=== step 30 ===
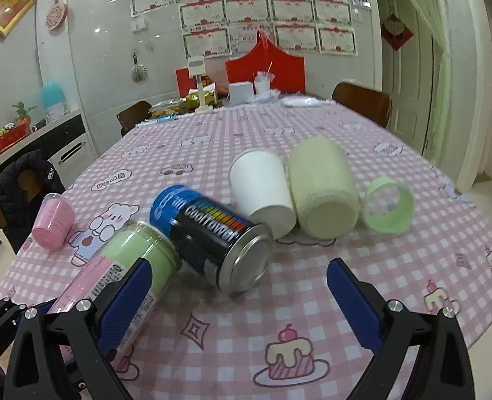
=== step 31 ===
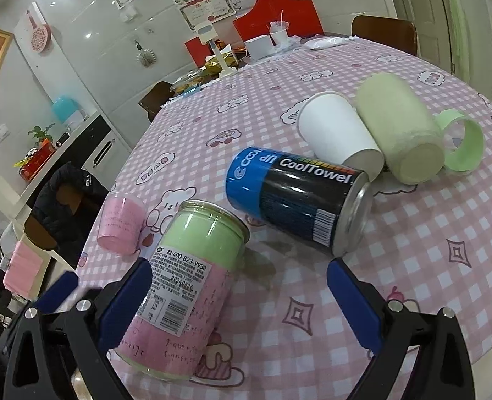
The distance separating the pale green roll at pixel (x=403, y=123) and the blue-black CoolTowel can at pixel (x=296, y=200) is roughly 115 mm.
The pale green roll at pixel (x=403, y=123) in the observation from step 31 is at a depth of 139 mm.
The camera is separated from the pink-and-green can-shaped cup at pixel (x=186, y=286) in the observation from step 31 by 128 mm.
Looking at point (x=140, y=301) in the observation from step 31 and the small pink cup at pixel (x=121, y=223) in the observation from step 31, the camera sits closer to point (x=140, y=301) in the observation from step 31.
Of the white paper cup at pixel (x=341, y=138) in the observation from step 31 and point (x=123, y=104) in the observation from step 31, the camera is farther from point (x=123, y=104) in the observation from step 31.
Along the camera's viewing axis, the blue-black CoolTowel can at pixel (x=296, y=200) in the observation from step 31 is 142 mm out.
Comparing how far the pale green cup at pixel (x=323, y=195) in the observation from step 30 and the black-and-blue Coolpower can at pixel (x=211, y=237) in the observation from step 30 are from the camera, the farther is the pale green cup.
